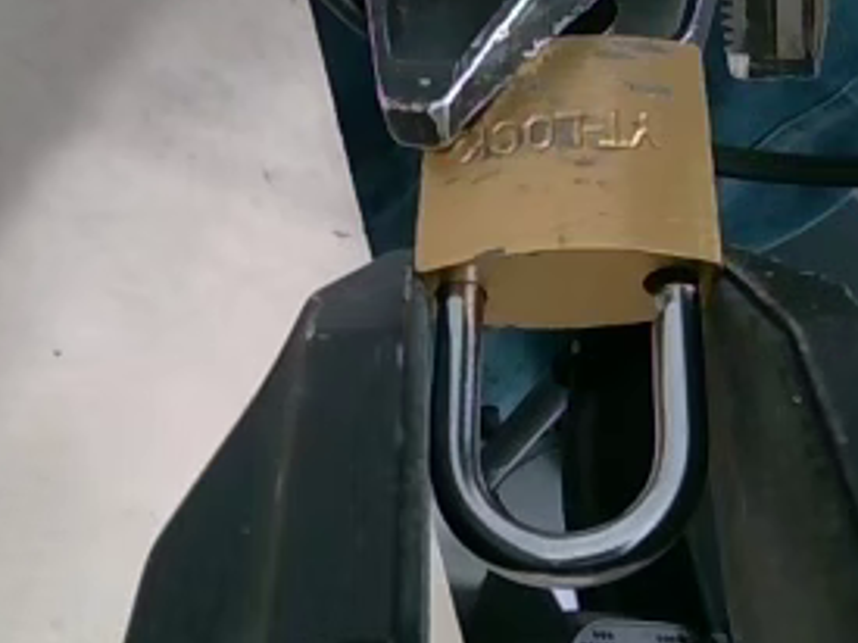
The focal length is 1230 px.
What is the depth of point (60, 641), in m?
0.20
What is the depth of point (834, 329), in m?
0.08
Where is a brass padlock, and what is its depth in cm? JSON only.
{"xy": [566, 188], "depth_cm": 9.7}
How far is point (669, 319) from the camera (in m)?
0.10
